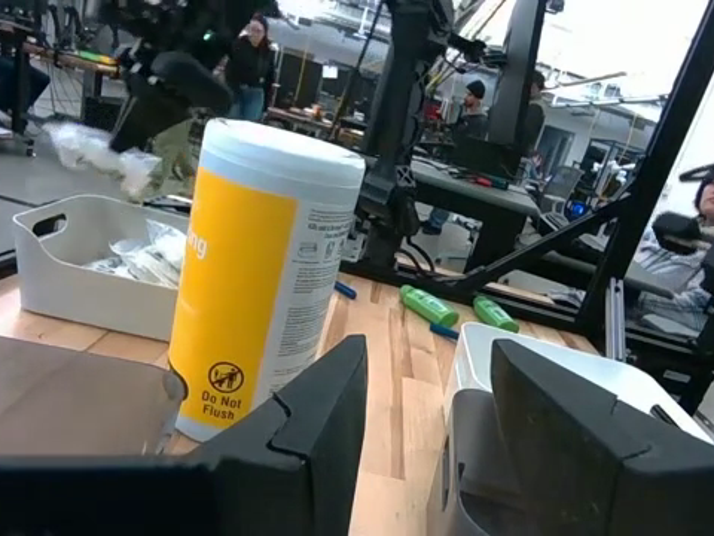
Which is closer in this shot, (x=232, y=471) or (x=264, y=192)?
(x=232, y=471)

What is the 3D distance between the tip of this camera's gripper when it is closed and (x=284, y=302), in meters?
0.217

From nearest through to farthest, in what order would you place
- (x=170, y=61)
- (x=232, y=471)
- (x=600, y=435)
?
(x=232, y=471) → (x=600, y=435) → (x=170, y=61)

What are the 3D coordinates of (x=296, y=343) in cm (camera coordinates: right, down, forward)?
(-4.1, 5.2, 33.5)

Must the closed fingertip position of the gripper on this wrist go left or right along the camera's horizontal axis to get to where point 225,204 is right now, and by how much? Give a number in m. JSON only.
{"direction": "left", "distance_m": 0.094}

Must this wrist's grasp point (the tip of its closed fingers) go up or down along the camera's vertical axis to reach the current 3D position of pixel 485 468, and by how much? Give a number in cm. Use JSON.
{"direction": "down", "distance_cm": 12.4}

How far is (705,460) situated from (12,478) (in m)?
0.069

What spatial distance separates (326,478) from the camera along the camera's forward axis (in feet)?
0.222

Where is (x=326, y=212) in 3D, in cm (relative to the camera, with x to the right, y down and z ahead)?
(-1.9, -3.5, 30.2)

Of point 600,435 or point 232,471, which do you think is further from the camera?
point 600,435

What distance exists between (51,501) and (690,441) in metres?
0.070

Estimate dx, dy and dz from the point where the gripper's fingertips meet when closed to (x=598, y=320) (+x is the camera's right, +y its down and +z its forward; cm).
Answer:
(37.0, 6.4, 63.6)

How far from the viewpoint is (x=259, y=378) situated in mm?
334

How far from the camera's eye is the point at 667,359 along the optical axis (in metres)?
0.773

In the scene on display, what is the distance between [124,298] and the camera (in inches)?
16.63

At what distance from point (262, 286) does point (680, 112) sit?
2.108ft

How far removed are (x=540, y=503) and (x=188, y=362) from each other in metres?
0.286

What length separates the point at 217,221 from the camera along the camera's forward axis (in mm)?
292

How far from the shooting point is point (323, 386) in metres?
0.080

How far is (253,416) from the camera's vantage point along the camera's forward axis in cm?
6.8

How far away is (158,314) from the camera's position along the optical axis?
430 millimetres

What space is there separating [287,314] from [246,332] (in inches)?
1.13

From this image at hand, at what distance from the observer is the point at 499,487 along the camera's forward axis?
0.343 meters

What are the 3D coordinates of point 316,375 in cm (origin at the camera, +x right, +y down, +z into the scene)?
(-0.7, 1.8, 8.3)

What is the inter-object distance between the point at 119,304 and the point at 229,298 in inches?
6.86

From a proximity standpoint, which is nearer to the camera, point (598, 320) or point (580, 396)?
point (580, 396)

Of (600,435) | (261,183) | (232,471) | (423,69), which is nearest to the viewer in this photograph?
(232,471)
